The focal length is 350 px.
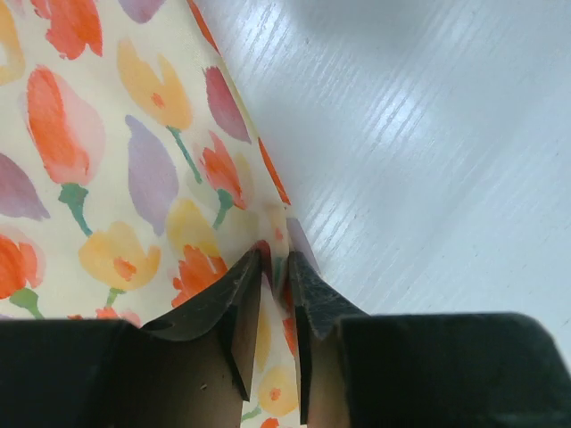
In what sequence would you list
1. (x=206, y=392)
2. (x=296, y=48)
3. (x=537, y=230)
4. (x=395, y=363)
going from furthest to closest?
(x=537, y=230)
(x=296, y=48)
(x=206, y=392)
(x=395, y=363)

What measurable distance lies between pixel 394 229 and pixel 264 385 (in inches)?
3.55

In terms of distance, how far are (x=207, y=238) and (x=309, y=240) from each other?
42 millimetres

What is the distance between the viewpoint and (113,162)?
0.122 meters

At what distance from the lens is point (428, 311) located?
163mm

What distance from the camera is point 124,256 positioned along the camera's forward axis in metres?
0.133

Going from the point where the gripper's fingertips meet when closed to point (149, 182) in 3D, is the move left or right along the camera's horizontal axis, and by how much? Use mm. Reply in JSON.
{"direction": "left", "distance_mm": 44}

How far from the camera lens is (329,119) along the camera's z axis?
0.133 meters

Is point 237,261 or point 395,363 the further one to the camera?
point 237,261

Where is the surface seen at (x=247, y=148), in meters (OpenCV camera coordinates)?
(-0.015, -0.026, 0.129)

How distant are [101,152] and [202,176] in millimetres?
36

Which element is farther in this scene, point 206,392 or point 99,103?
point 99,103

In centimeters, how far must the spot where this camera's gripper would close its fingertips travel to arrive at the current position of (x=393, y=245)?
5.1

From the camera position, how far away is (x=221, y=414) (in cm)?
7.3

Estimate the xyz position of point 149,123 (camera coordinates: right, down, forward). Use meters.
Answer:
(-0.048, -0.033, 0.119)

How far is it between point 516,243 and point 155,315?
16.0cm

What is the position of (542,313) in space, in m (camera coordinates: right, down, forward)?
(0.124, 0.046, 0.168)

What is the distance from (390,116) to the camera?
0.441 ft

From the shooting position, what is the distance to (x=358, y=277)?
0.154m

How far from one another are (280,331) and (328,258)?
3.7cm

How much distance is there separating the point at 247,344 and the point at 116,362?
7.0 cm

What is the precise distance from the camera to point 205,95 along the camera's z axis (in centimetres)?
12.0

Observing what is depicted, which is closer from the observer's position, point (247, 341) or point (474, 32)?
point (247, 341)

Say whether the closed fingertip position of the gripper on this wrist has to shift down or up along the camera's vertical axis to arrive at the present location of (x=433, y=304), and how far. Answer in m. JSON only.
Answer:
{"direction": "down", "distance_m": 0.024}

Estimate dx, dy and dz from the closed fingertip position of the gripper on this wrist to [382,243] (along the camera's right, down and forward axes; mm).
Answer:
(46, -6, 1)

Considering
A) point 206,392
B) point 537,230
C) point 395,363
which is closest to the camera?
point 395,363

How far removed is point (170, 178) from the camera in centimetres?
12.6
